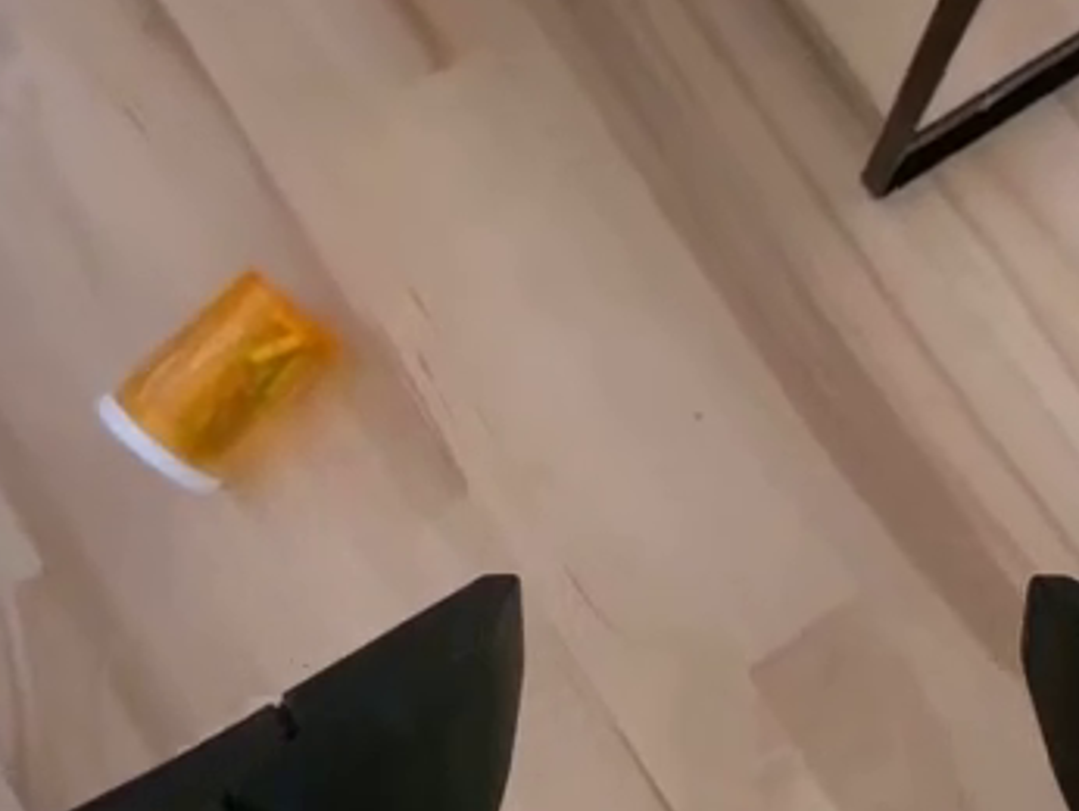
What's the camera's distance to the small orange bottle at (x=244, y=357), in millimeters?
That's 330 mm.
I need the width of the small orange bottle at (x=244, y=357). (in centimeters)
The small orange bottle at (x=244, y=357): about 3.7 cm.
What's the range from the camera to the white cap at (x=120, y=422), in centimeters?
Looks like 31.3 cm.
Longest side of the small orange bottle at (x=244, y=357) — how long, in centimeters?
That's around 6.7 cm.
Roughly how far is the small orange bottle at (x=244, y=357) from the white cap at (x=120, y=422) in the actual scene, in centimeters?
Around 4.2 cm.
